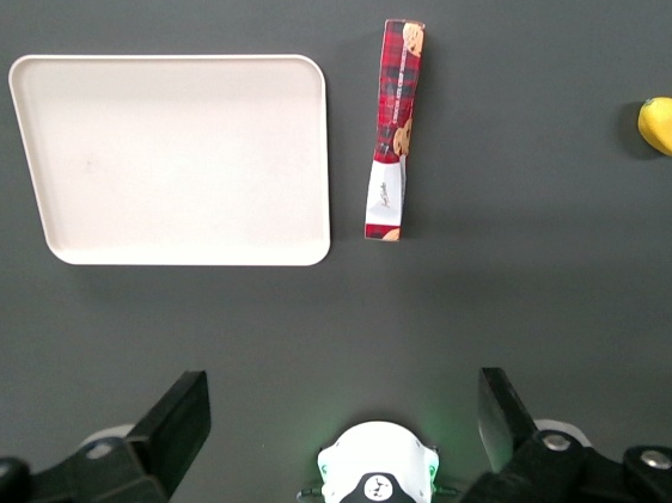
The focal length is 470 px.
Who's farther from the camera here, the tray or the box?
the tray

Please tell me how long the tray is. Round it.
14 inches

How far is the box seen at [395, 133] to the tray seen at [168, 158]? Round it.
11 inches

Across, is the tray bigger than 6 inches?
yes

